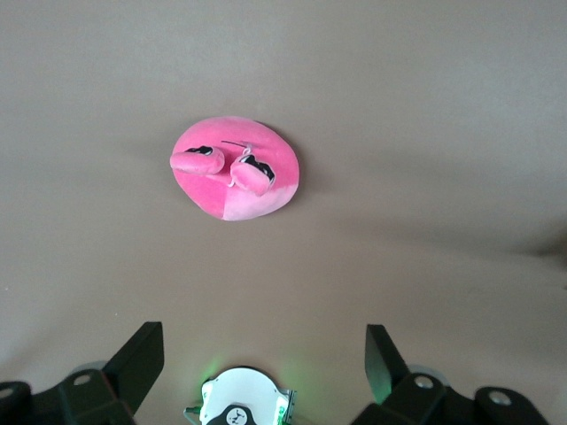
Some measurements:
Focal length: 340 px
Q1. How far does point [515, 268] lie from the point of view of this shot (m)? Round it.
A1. 0.57 meters or so.

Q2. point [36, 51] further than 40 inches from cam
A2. No.

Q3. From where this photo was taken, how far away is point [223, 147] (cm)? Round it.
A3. Close to 43 centimeters.

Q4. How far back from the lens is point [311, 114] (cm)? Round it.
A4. The depth is 53 centimeters.

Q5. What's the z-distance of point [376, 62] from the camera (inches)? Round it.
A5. I'd estimate 20 inches.

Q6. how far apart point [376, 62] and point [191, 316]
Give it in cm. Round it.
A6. It's about 55 centimeters.

